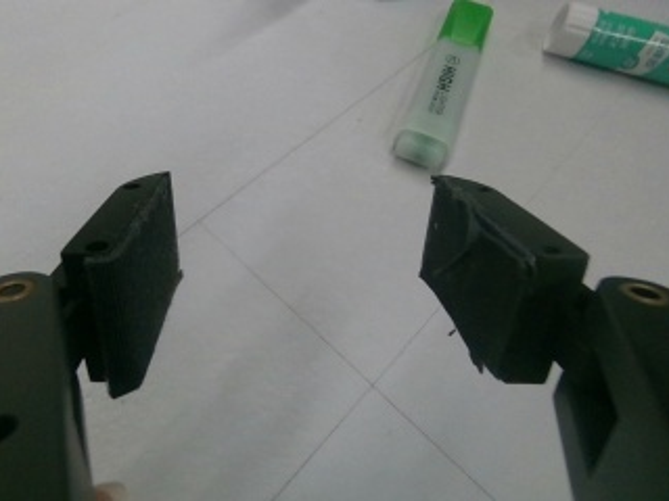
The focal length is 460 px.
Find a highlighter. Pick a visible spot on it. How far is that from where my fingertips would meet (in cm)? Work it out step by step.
Where the fingertips would meet: at (291, 231), depth ≈ 10.8 cm
Highlighter: at (423, 140), depth ≈ 19.7 cm
Forward = object depth - fingertip depth = 19.7 - 10.8 = 8.9 cm
Right of the fingertips ≈ 6.1 cm
Down from the fingertips ≈ -4.3 cm
Straight-line distance = √(forward² + right² + down²) = √(8.9² + 6.1² + (-4.3)²) = 11.6 cm
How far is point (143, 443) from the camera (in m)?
0.144
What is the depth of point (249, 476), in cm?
14.1
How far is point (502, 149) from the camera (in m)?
0.215
